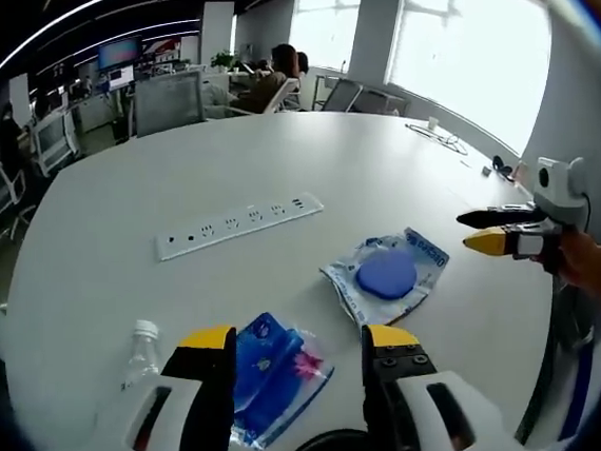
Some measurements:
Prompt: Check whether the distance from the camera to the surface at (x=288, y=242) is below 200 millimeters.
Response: No

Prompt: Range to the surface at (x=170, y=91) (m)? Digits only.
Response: 1.032

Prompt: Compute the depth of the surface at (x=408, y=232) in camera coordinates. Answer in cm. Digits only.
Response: 37.6

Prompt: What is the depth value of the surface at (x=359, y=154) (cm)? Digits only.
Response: 64.1

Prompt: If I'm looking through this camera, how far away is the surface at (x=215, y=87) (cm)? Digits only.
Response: 164.4

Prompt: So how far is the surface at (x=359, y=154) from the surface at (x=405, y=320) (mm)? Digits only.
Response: 516

